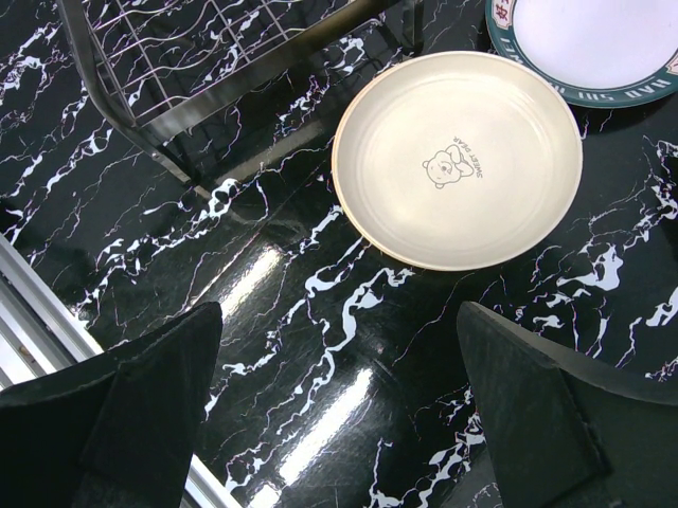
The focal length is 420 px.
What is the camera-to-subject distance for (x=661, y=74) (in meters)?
0.357

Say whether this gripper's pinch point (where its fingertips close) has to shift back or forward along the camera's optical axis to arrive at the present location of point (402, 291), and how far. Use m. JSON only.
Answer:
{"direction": "forward", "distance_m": 0.213}

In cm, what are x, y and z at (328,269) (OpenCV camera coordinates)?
(-1.3, 1.0, 37.4)

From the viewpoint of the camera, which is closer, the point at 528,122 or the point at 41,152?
the point at 528,122

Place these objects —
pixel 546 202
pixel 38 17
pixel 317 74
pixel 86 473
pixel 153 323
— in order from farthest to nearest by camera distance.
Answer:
pixel 38 17, pixel 317 74, pixel 153 323, pixel 546 202, pixel 86 473

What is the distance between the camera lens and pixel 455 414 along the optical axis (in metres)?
0.336

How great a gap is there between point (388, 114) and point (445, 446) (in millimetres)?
291

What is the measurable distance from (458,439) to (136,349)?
0.300 metres

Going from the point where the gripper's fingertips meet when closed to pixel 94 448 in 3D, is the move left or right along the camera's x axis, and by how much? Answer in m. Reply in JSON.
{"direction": "left", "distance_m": 0.043}

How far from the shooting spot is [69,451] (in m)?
0.066

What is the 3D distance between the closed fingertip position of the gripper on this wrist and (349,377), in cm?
22.0

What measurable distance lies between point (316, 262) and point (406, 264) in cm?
8.1

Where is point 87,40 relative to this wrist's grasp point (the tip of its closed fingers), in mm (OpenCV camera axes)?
(-145, -144, 85)

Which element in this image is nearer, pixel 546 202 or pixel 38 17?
pixel 546 202

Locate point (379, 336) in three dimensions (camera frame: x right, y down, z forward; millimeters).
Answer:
(31, 67, 356)

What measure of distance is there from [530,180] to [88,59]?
335 mm

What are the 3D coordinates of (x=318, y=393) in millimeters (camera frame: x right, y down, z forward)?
(-21, 115, 353)

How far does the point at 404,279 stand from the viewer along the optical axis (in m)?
0.364

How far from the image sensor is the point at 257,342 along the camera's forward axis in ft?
1.211

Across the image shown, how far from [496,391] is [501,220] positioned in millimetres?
266

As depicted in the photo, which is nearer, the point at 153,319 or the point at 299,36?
the point at 299,36

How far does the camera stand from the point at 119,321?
391 mm

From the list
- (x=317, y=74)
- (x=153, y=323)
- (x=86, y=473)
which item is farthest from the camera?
(x=317, y=74)

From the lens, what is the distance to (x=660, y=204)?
34.8 centimetres

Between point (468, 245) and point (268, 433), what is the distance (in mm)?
234

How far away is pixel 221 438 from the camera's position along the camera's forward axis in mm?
356

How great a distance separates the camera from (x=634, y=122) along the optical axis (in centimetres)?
36.5
